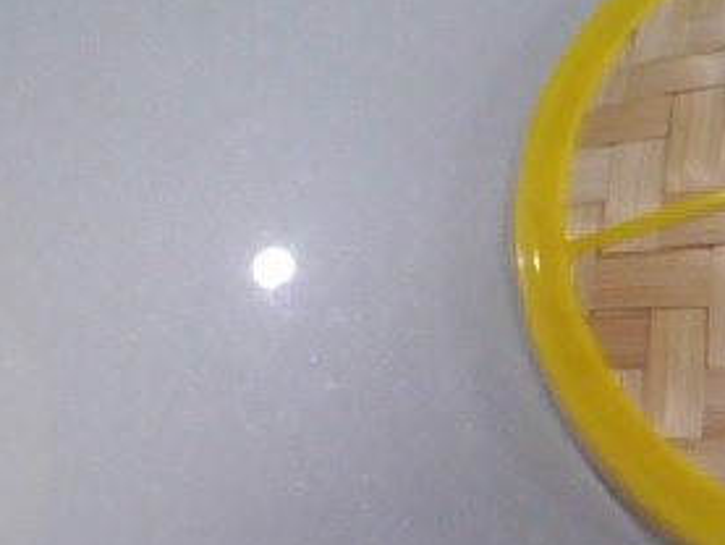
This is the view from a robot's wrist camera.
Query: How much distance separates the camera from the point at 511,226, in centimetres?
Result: Maybe 36.5 centimetres.
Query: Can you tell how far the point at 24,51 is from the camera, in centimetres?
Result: Its depth is about 43.1 centimetres.
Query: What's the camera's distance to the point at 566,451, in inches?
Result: Somewhere near 13.0 inches.
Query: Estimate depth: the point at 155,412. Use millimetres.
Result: Maybe 362 millimetres.
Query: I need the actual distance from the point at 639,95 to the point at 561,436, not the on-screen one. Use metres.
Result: Roughly 0.095 metres in a straight line.
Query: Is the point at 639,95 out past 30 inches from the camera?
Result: no
